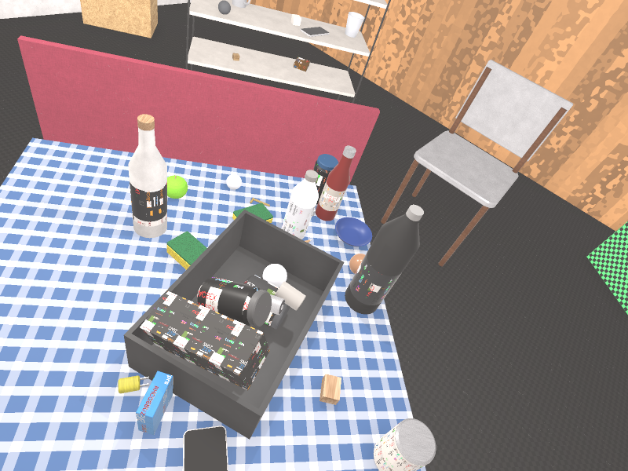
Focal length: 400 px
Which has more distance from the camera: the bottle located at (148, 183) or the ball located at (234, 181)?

The ball

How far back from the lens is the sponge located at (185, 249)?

Roughly 35.7 inches

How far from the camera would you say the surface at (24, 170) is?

Roughly 38.7 inches

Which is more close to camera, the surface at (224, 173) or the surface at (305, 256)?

The surface at (305, 256)

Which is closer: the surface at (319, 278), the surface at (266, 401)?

The surface at (266, 401)

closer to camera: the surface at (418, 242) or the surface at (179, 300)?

The surface at (179, 300)

